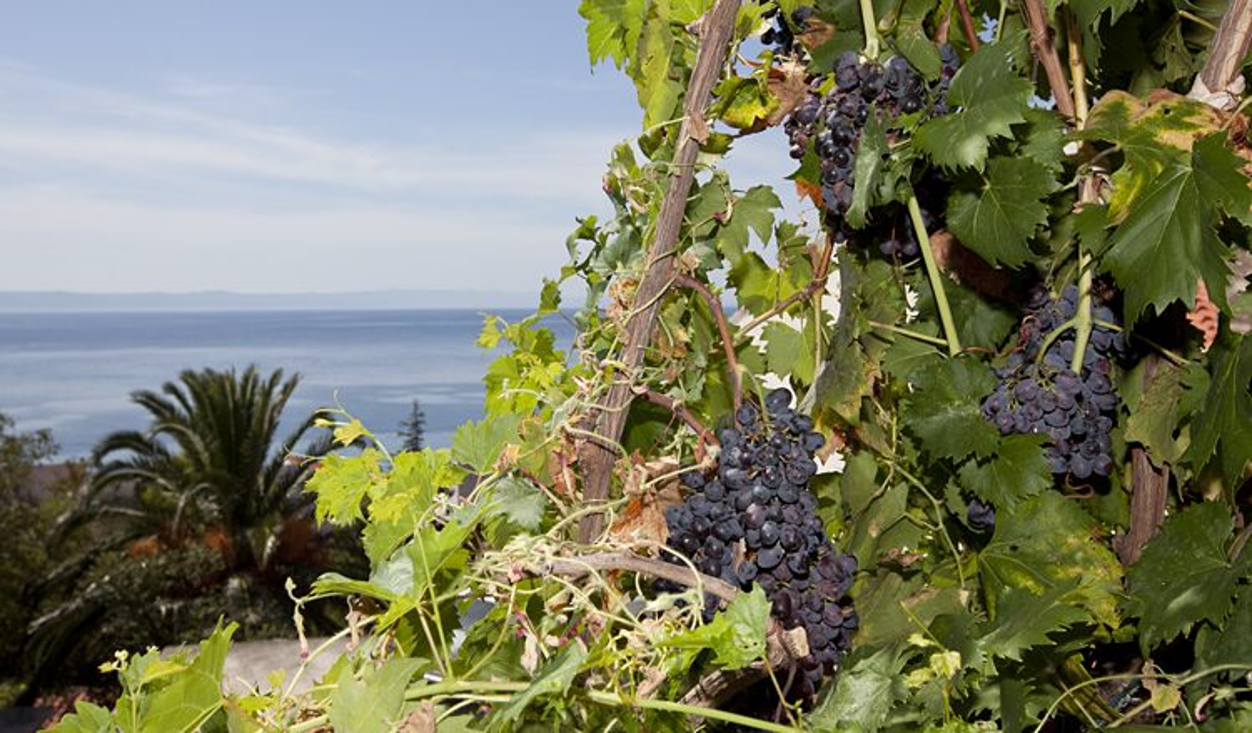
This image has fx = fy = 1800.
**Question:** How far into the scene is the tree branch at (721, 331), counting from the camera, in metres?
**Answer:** 1.46

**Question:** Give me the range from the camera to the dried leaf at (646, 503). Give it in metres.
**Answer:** 1.42

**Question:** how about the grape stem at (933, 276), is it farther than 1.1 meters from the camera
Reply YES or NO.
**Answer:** YES

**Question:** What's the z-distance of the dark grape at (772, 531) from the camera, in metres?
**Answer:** 1.34

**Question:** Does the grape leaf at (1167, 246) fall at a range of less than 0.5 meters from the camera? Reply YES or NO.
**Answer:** NO

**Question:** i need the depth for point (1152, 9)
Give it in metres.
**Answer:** 1.36

